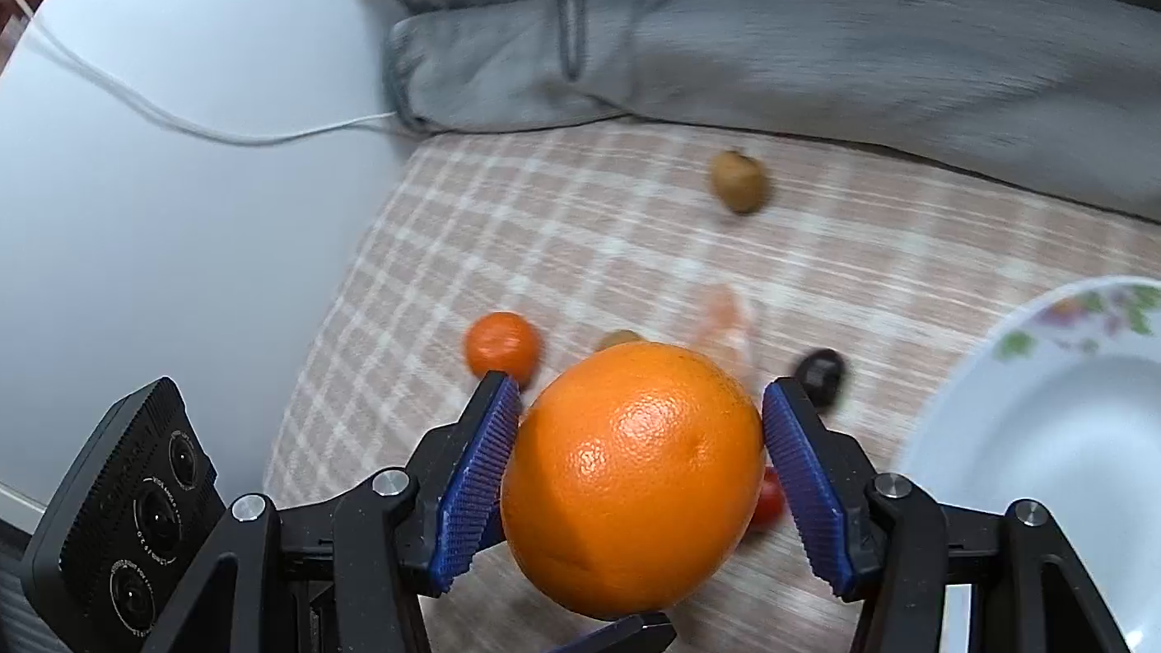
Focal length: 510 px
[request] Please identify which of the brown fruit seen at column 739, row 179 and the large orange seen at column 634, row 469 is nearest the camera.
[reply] The large orange
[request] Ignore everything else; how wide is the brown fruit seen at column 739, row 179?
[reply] 2.7 cm
